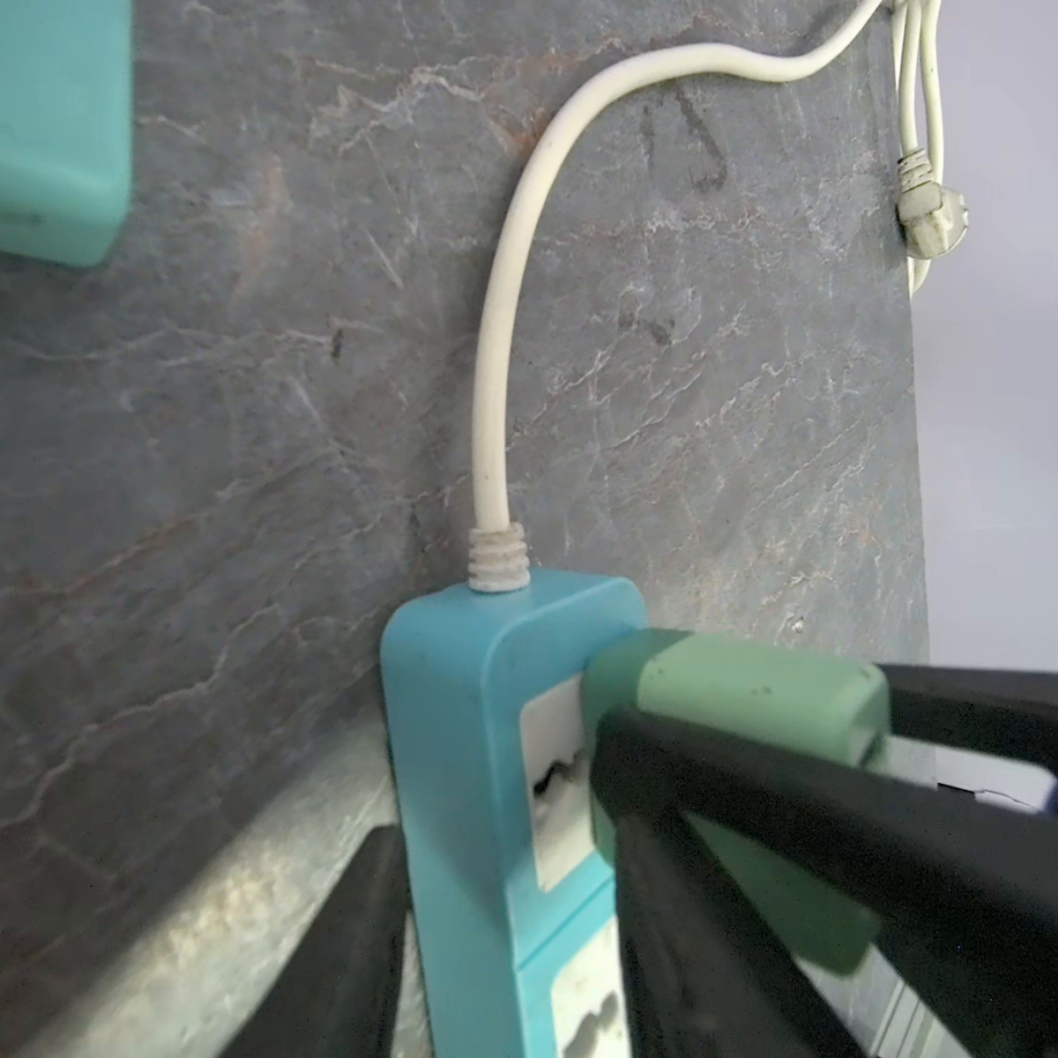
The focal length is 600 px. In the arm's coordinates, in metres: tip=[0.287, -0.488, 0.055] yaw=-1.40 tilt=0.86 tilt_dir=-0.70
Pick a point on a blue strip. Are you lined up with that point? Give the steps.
Blue strip: at (451, 777)
Where the gripper would land if lowered vertically: (452, 839)
Error right in the picture ≈ 0.003 m
Error up in the picture ≈ 0.009 m
Picture right, in the arm's axes = (cos(yaw), sin(yaw)) = (cos(-1.40), sin(-1.40)) = (0.170, -0.985)
Picture up, in the arm's axes = (-sin(yaw), cos(yaw)) = (0.985, 0.170)
Move = error right × picture right + error up × picture up = 0.003 × (0.170, -0.985) + 0.009 × (0.985, 0.170) = (0.009, -0.001) m
New position = tip + move = (0.287, -0.488) + (0.009, -0.001) = (0.296, -0.489) m
Distance to move = √(0.009² + (-0.001)²) = 0.009 m
Lined up (within 0.02 m)? 0.009 < 0.02, so yes
